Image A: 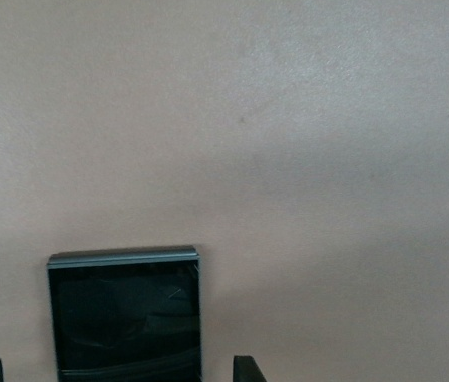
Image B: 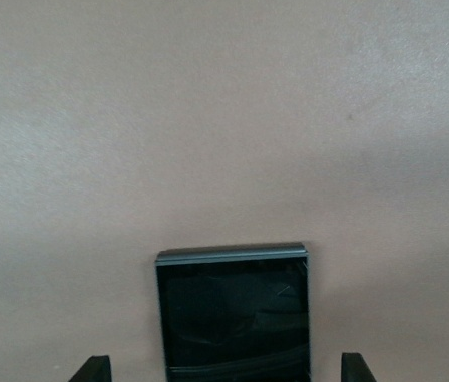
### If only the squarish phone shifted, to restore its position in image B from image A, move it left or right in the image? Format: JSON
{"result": "right"}

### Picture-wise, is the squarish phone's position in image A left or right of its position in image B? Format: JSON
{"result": "left"}

